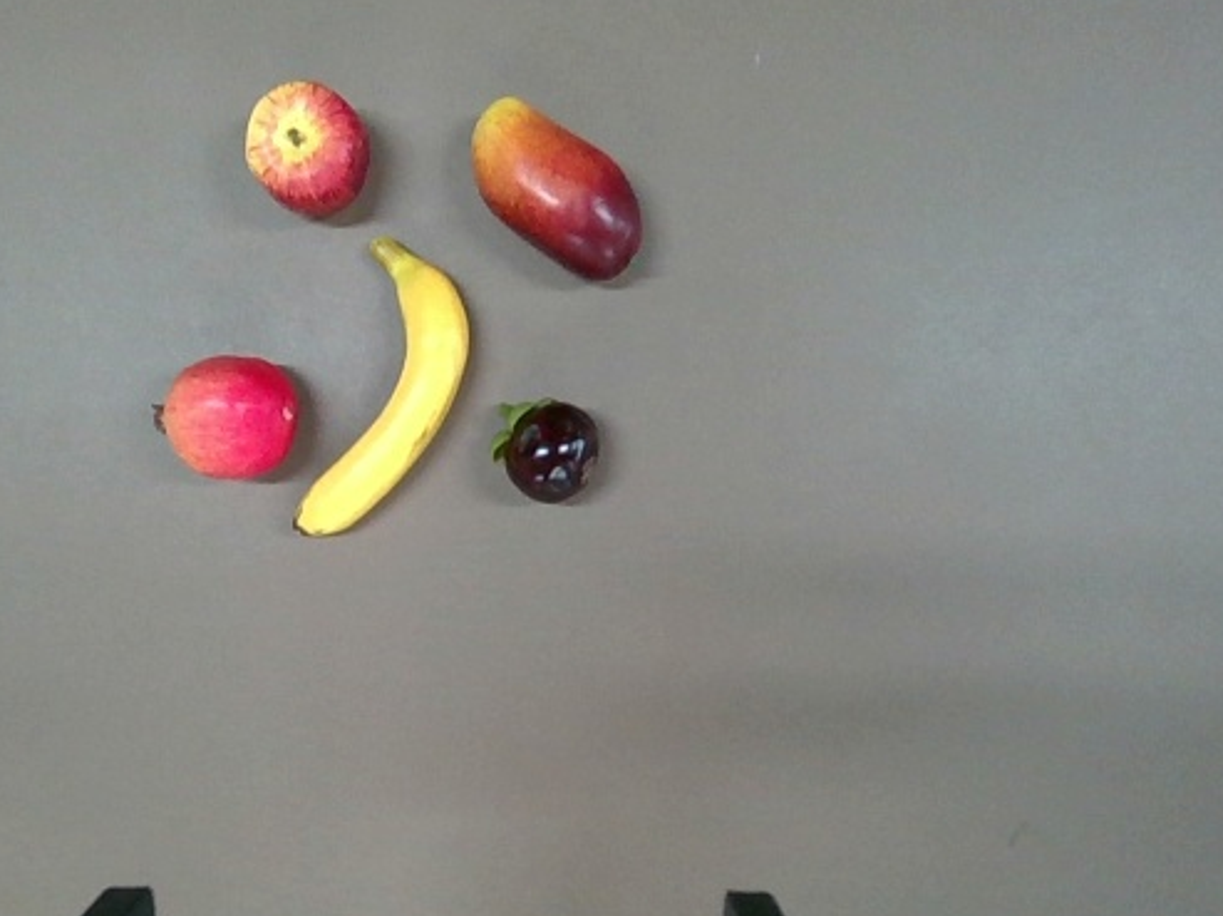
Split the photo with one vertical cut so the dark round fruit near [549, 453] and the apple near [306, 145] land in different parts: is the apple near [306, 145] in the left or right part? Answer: left
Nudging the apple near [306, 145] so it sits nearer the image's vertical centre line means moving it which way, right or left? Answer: right
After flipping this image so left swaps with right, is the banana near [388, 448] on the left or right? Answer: right
